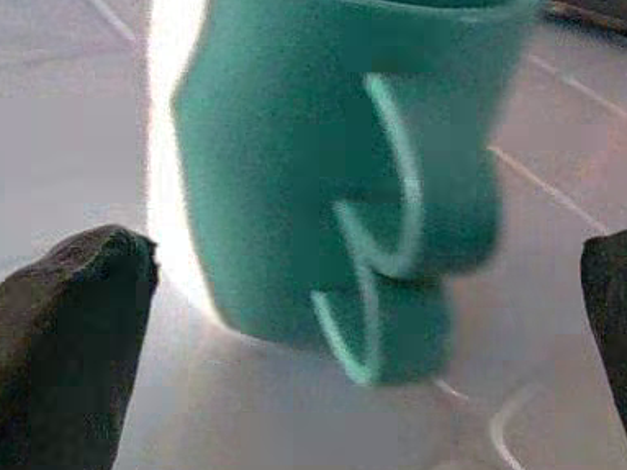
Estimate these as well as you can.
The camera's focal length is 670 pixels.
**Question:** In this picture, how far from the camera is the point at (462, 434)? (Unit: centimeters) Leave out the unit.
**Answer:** 16.0

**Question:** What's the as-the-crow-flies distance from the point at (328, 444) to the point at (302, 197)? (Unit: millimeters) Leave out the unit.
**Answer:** 59

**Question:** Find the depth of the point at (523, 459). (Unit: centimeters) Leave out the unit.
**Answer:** 15.7

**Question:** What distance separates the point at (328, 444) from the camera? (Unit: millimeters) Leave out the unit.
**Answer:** 152

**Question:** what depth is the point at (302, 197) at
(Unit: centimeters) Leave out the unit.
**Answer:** 13.3

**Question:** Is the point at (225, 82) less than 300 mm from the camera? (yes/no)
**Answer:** yes

